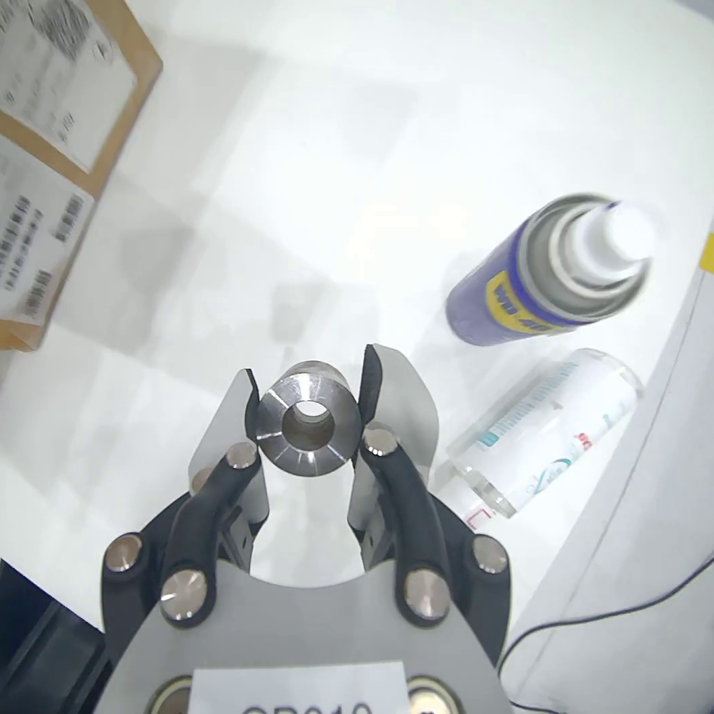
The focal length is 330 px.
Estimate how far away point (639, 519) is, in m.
0.686
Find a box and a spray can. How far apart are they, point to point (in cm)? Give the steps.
Box: pixel (20, 100), depth ≈ 15.4 cm
Spray can: pixel (576, 261), depth ≈ 8.9 cm
Offset in the image plane ≈ 25.3 cm
Depth offset = 15.4 - 8.9 = 6.5 cm
Distance = √(offset in the image plane² + depth offset²) = √(25.3² + 6.5²) = 26.1 cm
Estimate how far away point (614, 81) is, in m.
0.187
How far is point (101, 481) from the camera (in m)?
0.230
